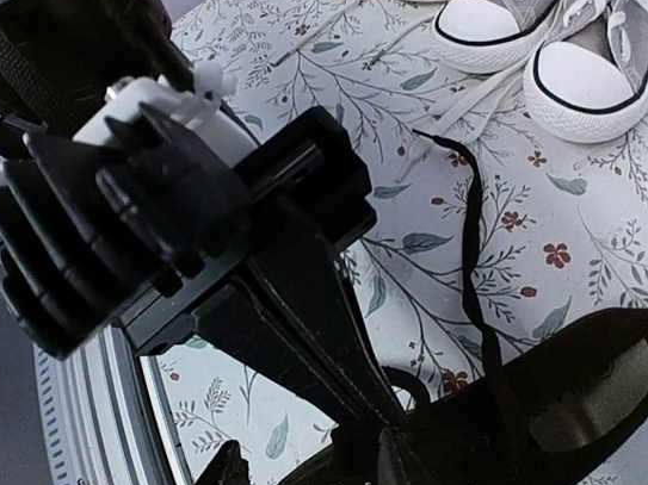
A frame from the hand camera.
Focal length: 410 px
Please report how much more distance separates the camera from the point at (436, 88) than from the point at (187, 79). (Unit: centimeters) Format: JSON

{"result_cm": 22.6}

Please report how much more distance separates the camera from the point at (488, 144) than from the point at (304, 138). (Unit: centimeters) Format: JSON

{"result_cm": 13.6}

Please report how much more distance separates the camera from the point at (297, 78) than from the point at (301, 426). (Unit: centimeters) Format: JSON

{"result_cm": 12.7}

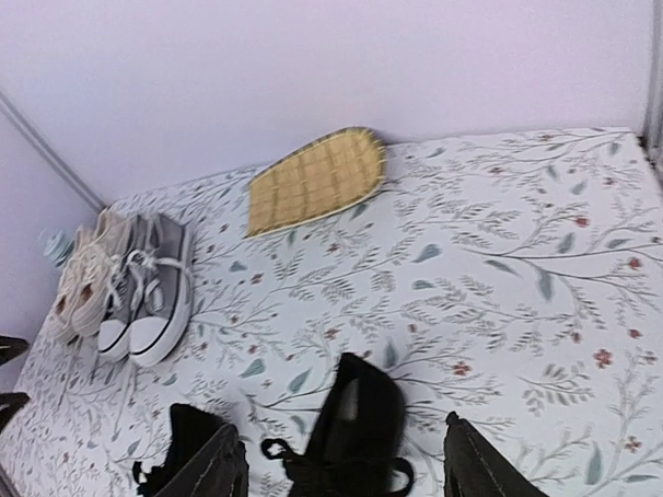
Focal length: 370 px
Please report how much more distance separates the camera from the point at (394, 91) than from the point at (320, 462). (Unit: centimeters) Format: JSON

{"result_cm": 23.3}

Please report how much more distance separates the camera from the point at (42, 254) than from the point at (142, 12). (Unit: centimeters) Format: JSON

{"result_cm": 31.4}

